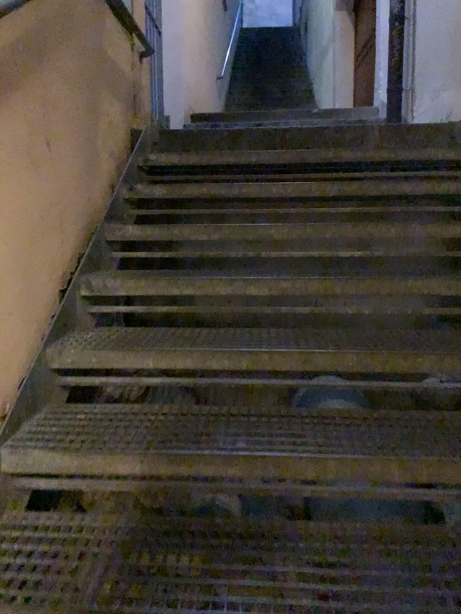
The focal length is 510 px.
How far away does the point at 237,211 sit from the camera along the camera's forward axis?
214 centimetres

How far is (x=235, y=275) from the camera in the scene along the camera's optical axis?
1799 mm

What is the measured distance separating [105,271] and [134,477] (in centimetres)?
82

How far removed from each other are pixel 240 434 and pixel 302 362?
0.92 ft

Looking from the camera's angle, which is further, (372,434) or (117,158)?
(117,158)

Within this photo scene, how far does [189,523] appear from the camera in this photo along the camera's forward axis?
4.16 ft

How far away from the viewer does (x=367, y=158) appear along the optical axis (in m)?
2.49

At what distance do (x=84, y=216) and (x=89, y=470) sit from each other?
107 cm

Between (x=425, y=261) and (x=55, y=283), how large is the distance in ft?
4.27

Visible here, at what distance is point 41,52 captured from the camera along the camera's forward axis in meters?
1.64

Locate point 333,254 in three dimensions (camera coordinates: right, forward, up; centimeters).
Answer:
(39, 189, 17)

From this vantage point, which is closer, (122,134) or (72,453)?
(72,453)

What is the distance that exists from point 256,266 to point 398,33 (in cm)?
287

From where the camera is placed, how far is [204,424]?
4.52ft

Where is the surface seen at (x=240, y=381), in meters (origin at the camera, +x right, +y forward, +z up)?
(0.03, 1.45, -0.23)

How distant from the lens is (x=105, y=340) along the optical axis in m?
1.54

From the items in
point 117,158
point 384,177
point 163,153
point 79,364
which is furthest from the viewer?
point 163,153

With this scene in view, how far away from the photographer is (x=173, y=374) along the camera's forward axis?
1455 millimetres

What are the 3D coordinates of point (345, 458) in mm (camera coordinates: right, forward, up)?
(263, 1154, -358)

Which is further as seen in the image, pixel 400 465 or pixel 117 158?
pixel 117 158

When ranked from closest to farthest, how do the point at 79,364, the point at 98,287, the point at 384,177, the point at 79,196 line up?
the point at 79,364 → the point at 98,287 → the point at 79,196 → the point at 384,177

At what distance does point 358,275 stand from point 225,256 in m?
0.50

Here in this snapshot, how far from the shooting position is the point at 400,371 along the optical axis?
142cm
